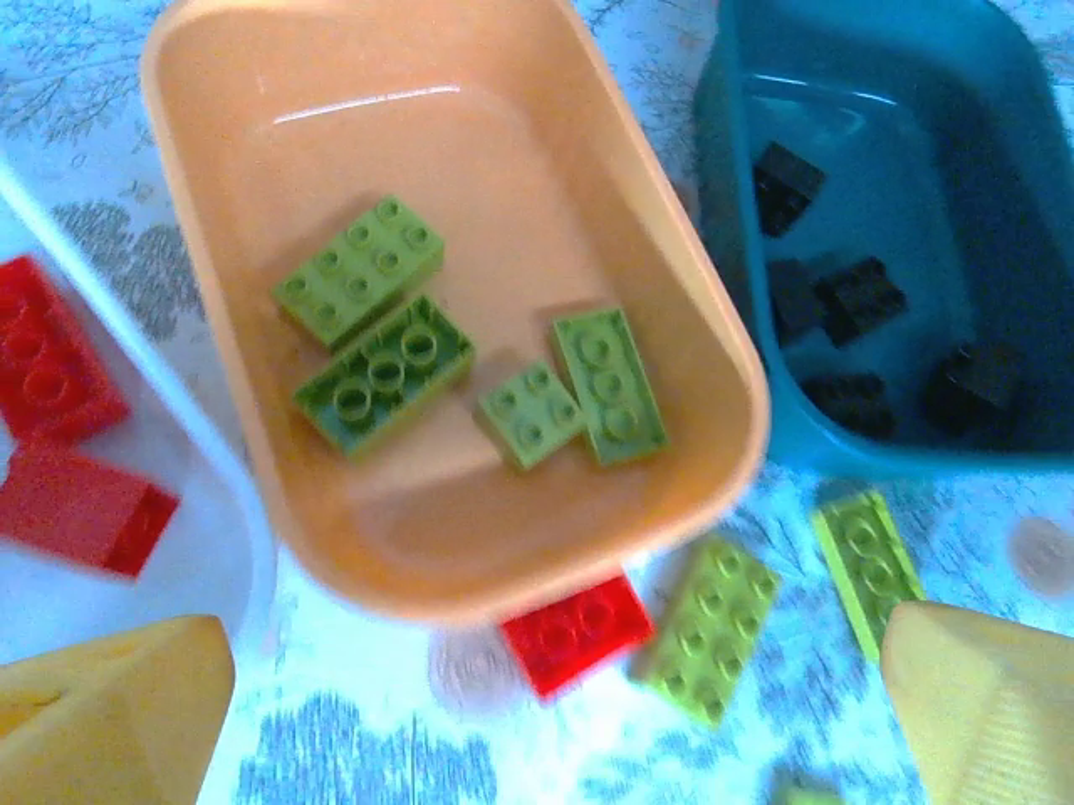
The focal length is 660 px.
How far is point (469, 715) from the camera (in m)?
0.232
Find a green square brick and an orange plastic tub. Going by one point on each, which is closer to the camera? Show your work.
Green square brick: at (531, 415), depth ≈ 24.8 cm
Orange plastic tub: at (296, 109), depth ≈ 28.3 cm
Comparison: 24.8 < 28.3
Answer: green square brick
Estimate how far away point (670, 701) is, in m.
0.227
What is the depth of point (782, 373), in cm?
22.4
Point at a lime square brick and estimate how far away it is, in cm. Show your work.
Pixel: (390, 250)
Opposite edges: (301, 323), (423, 223)
Size in pixels = √((423 - 301)² + (323 - 223)²) = 158 px
Actual size ≈ 6.2 cm
Depth = focal length × actual size / size in pixels = 660 × 6.2 / 158 = 25.9 cm
